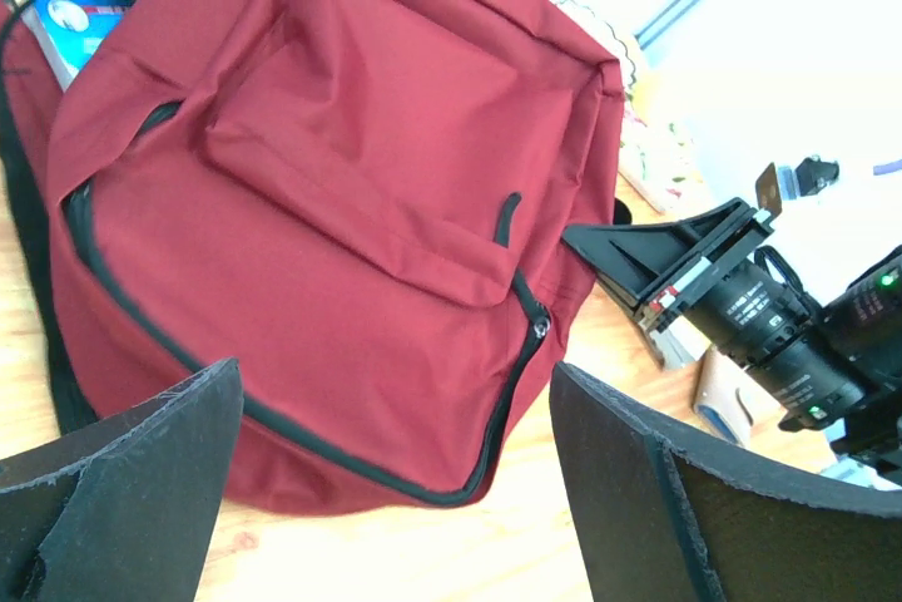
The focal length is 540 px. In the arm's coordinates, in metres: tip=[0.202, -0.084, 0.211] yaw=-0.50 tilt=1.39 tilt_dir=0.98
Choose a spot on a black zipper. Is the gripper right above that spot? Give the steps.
Black zipper: pixel (262, 414)
Going straight down, the gripper lands at: (223, 481)
Error right in the image ~ 0.001 m
Error up in the image ~ 0.022 m
Image right, in the arm's axes = (cos(yaw), sin(yaw)) = (cos(-0.50), sin(-0.50)) = (0.878, -0.479)
Image up, in the arm's axes = (-sin(yaw), cos(yaw)) = (0.479, 0.878)
Move = error right * image right + error up * image up = 0.001 * (0.878, -0.479) + 0.022 * (0.479, 0.878) = (0.011, 0.019) m
New position = tip + move = (0.202, -0.084) + (0.011, 0.019) = (0.213, -0.065) m
Length of the move = sqrt(0.011**2 + 0.019**2) = 0.022 m
Lined up (within 0.02 m)? 0.022 >= 0.02, so no
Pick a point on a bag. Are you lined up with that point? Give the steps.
Bag: pixel (313, 168)
Going straight down, the gripper lands at: (223, 481)
Error right in the image ~ 0.011 m
Error up in the image ~ 0.179 m
Image right, in the arm's axes = (cos(yaw), sin(yaw)) = (cos(-0.50), sin(-0.50)) = (0.878, -0.479)
Image up, in the arm's axes = (-sin(yaw), cos(yaw)) = (0.479, 0.878)
Move = error right * image right + error up * image up = 0.011 * (0.878, -0.479) + 0.179 * (0.479, 0.878) = (0.095, 0.152) m
New position = tip + move = (0.202, -0.084) + (0.095, 0.152) = (0.297, 0.068) m
Length of the move = sqrt(0.095**2 + 0.152**2) = 0.179 m
Lined up (within 0.02 m)? 0.179 >= 0.02, so no
